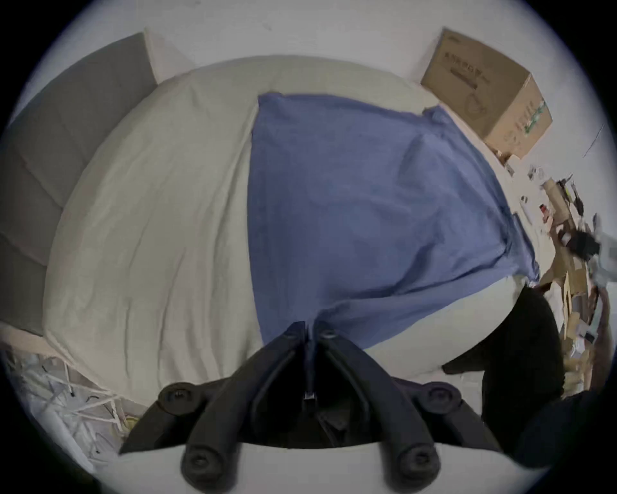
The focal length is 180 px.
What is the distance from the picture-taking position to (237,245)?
0.16 meters

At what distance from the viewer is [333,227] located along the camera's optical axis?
0.18 m

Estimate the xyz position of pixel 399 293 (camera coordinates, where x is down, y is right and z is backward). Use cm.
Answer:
(4.5, 8.9, -16.3)

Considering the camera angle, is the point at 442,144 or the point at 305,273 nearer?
the point at 305,273

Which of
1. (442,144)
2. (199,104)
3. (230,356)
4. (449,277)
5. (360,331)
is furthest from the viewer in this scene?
(442,144)

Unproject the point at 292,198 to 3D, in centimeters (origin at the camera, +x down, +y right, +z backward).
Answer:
(-5.2, -1.8, -19.0)

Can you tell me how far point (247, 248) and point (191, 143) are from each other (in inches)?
8.54

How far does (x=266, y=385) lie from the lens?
0.06 m

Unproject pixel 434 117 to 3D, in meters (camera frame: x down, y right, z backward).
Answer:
(-0.418, 0.404, -0.393)

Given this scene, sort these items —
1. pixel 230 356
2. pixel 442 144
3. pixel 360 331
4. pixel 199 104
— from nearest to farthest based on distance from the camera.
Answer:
pixel 230 356 < pixel 360 331 < pixel 199 104 < pixel 442 144

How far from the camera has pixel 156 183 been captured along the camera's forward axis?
18.5cm

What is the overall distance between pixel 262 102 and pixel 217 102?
0.365ft

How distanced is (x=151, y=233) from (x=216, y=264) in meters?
0.10

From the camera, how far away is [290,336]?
0.302 feet

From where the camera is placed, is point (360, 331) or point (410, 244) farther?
point (410, 244)

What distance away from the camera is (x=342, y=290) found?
159 millimetres

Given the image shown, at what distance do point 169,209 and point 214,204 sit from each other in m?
0.06

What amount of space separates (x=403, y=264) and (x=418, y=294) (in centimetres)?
3.6

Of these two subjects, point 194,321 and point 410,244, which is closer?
point 194,321

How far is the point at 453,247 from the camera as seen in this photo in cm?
19.0

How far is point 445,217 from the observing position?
0.21 m

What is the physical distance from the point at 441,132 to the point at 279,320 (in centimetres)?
58.0

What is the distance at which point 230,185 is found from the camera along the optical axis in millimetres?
191
